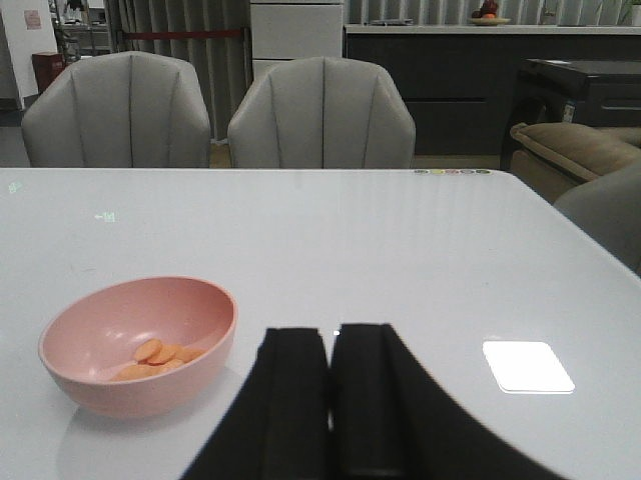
depth of the spot at (x=599, y=419)	0.357 m
depth to the spot at (x=376, y=215)	0.712 m
the spot at (x=630, y=190) z distance from camera	0.692 m
depth of the spot at (x=451, y=217)	0.705 m
farther one between the spot at (x=379, y=280) and the spot at (x=198, y=214)	The spot at (x=198, y=214)
measured distance the spot at (x=451, y=217) to the spot at (x=517, y=390)	0.353 m
the spot at (x=517, y=390) z distance from camera	0.383 m
distance the spot at (x=630, y=190) to the spot at (x=376, y=215)	0.353 m
